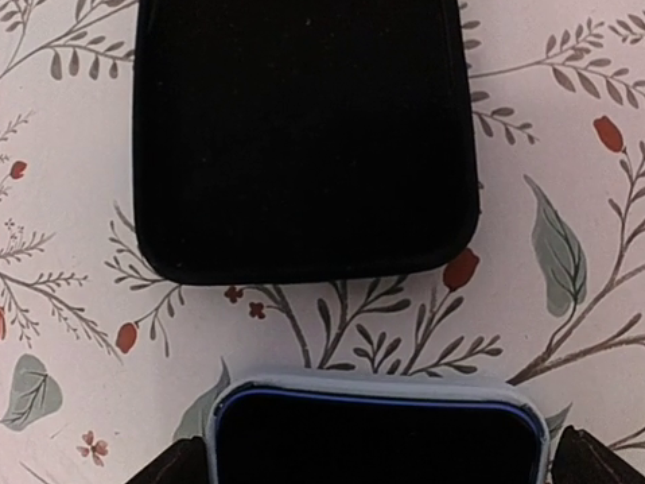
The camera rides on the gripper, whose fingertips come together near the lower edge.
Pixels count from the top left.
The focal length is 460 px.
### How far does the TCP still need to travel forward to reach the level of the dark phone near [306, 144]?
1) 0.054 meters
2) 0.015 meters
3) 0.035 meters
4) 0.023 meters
3) 0.035 meters

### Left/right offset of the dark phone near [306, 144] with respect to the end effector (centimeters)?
1.6 centimeters to the left.

